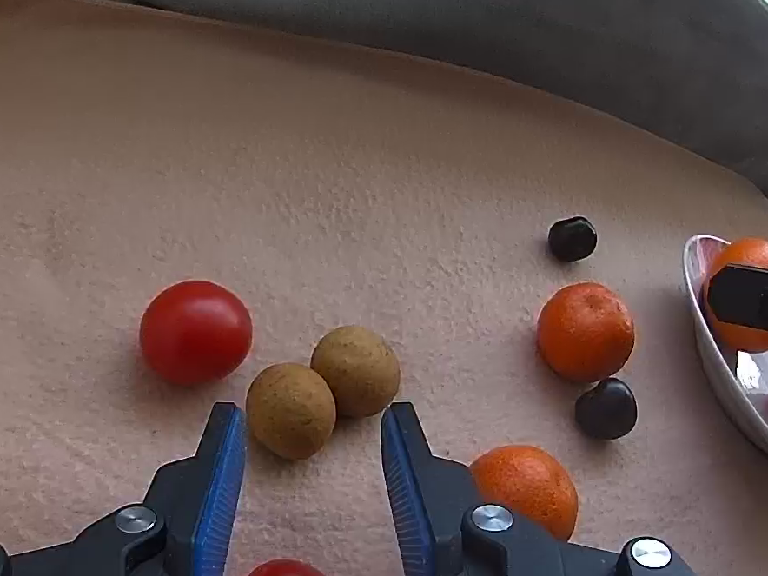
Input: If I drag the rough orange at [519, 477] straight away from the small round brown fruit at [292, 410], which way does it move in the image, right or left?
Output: right
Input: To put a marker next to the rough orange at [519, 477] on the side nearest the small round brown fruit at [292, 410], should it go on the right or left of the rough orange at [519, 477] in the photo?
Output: left
